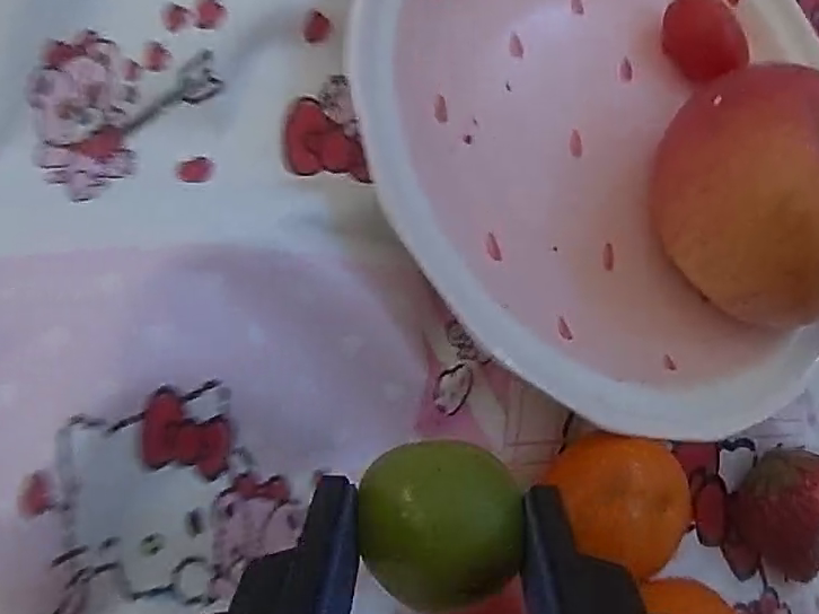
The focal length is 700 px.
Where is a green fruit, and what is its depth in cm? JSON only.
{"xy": [440, 517], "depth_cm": 10.9}
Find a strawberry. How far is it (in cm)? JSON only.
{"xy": [778, 511], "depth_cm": 19.1}
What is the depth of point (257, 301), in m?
0.154
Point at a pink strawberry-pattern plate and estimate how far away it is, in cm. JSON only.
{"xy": [516, 84], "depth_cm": 20.6}
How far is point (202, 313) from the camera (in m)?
0.146
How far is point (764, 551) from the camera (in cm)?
19.8
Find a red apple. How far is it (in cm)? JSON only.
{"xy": [778, 181], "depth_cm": 16.2}
